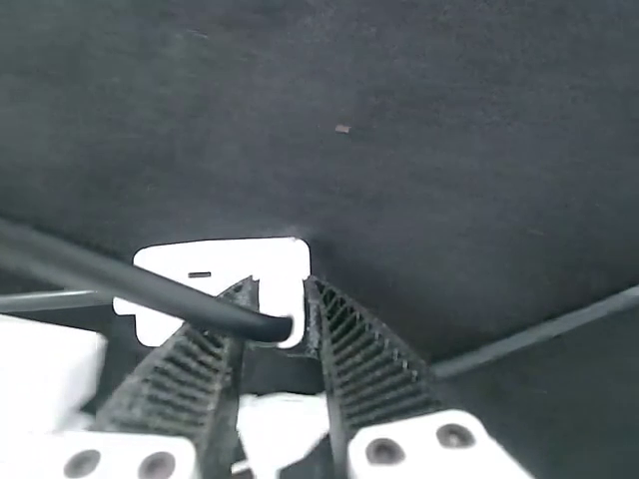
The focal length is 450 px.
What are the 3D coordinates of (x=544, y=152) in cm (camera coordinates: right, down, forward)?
(7.3, -2.6, 14.4)

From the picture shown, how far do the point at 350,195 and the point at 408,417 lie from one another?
2.93 inches

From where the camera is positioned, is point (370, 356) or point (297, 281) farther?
point (297, 281)

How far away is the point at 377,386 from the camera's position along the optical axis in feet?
0.296

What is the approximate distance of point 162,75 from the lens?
13.7 cm

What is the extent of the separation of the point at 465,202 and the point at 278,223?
0.060m

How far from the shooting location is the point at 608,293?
147mm

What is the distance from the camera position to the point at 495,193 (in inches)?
5.67

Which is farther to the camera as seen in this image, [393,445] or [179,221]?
[179,221]

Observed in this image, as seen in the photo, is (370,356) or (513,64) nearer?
(370,356)

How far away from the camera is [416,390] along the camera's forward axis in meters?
0.089

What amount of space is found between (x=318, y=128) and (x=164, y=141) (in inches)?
1.85

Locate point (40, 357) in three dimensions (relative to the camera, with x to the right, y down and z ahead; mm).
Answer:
(-80, 37, 133)

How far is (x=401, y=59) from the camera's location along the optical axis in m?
0.141

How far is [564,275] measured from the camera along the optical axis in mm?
146

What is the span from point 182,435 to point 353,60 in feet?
0.371

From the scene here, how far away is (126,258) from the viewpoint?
0.139 meters

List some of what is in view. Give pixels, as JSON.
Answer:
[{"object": "black cable", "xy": [121, 280]}]
